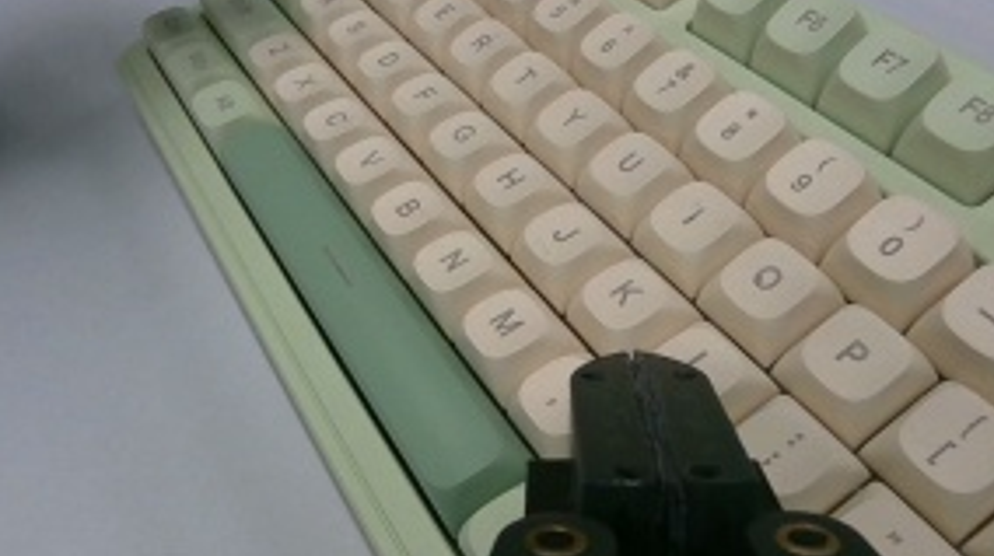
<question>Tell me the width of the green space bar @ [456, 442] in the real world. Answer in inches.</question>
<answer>0.7 inches.</answer>
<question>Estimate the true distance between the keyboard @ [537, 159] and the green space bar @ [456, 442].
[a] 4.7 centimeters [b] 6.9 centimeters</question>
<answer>b</answer>
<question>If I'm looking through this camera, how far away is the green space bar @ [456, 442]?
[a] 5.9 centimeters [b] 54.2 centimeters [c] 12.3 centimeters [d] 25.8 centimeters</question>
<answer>c</answer>
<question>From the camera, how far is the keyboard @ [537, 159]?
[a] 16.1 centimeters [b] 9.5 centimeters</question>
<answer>a</answer>
